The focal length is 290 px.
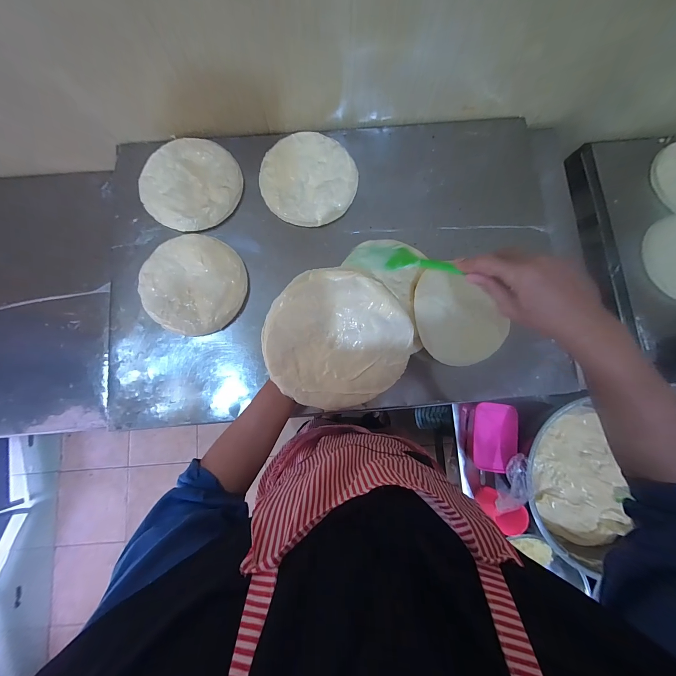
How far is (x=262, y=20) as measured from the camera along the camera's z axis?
1.440 feet

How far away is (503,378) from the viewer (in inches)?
22.50

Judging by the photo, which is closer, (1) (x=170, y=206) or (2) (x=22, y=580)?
(1) (x=170, y=206)

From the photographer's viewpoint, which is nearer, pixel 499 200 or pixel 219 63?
pixel 219 63

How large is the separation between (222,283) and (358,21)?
0.477m

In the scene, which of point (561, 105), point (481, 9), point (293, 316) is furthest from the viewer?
point (561, 105)

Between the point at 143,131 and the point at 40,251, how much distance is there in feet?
1.594

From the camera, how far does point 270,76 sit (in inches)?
20.52

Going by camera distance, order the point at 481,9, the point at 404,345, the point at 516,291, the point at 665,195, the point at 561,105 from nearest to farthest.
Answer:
the point at 516,291, the point at 404,345, the point at 481,9, the point at 561,105, the point at 665,195

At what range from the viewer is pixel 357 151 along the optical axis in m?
0.631

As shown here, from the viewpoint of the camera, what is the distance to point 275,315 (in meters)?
0.356

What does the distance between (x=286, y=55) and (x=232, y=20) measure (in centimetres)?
8.9

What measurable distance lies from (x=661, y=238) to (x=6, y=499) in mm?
2390

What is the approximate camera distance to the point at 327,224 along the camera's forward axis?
60.2 centimetres

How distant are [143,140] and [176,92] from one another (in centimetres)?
13.4

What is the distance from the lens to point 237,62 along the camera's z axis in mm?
497

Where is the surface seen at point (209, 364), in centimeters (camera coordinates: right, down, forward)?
(-25.3, 5.3, 56.5)

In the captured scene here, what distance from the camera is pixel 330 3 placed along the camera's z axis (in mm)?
425

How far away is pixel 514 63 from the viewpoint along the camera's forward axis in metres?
0.547

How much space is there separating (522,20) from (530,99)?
144mm

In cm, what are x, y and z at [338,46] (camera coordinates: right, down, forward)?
(0.0, -48.5, 47.8)

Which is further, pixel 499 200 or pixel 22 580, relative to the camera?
pixel 22 580

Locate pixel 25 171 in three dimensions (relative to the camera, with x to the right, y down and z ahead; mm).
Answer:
(-773, -413, 711)
